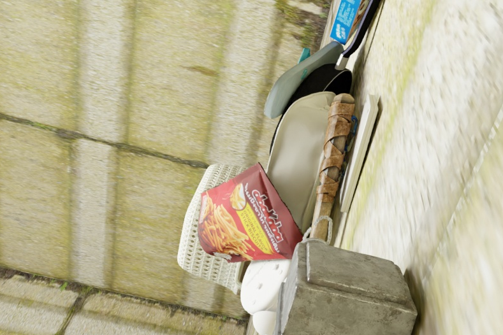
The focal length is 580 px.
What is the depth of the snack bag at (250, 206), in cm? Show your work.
Edge pixels: (197, 232), (300, 232)
Physical span ~ 14.7 cm
Span in the image = 300 - 197 = 103 px
Distance = focal length * physical span / span in the image = 580 * 14.7 / 103 = 82.8 cm
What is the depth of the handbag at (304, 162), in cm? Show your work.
Edge pixels: (348, 94), (300, 231)
Physical span ~ 21.3 cm
Span in the image = sqrt((348 - 300)**2 + (231 - 94)**2) = 145 px
Distance = focal length * physical span / span in the image = 580 * 21.3 / 145 = 85.2 cm
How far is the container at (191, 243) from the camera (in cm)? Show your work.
Edge pixels: (227, 164), (207, 280)
Physical span ~ 21.2 cm
Span in the image = sqrt((227 - 207)**2 + (280 - 164)**2) = 118 px
Distance = focal length * physical span / span in the image = 580 * 21.2 / 118 = 104.2 cm
